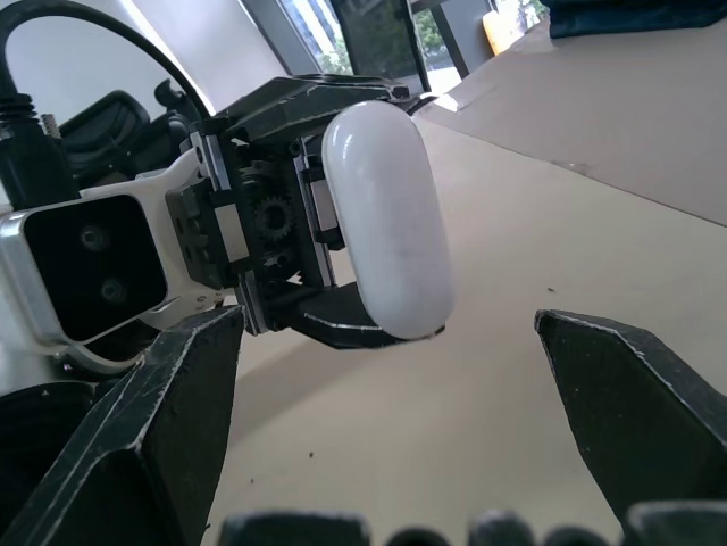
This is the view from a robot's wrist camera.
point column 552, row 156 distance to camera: 40.6 cm
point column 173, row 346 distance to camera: 7.3 cm
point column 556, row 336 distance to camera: 9.5 cm
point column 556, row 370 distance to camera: 9.6 cm
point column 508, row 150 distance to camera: 46.0 cm
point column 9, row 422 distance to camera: 15.7 cm
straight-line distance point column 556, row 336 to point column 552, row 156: 35.8 cm
